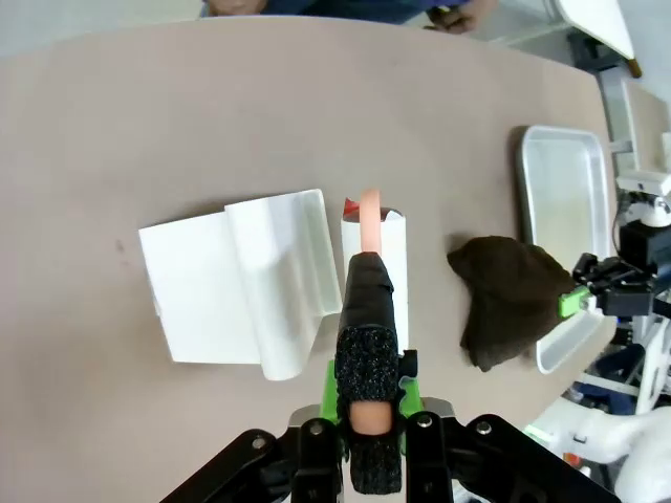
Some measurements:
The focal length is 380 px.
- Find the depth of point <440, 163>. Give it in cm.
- 38.7 cm.
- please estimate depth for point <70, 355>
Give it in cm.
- 22.4 cm.
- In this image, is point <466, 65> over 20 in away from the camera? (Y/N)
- N.
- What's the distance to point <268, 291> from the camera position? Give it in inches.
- 8.2 in.
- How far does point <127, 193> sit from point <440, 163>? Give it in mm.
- 303 mm.
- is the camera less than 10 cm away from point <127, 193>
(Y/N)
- N.
